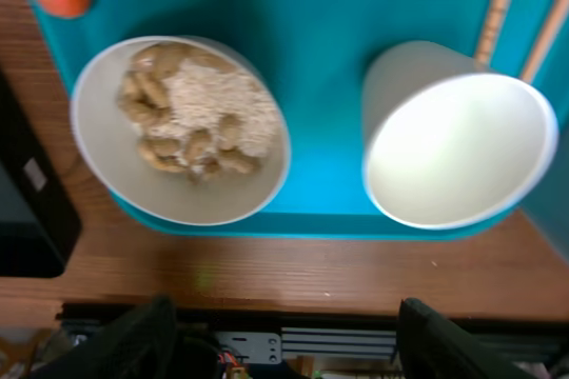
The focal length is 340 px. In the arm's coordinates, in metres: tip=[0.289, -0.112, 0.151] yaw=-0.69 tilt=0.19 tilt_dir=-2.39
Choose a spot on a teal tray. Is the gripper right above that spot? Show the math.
Teal tray: at (311, 41)
Going straight down, the gripper lands at: (293, 96)
Error right in the picture ≈ 0.010 m
Error up in the picture ≈ 0.034 m
Picture right, in the arm's axes = (cos(yaw), sin(yaw)) = (cos(-0.69), sin(-0.69)) = (0.771, -0.637)
Picture up, in the arm's axes = (-sin(yaw), cos(yaw)) = (0.637, 0.771)
Move = error right × picture right + error up × picture up = 0.010 × (0.771, -0.637) + 0.034 × (0.637, 0.771) = (0.029, 0.020) m
Target = tip + move = (0.289, -0.112) + (0.029, 0.020) = (0.318, -0.092) m
Length of the move = √(0.029² + 0.020²) = 0.035 m
Lined up (within 0.02 m)? 0.035 ≥ 0.02, so no
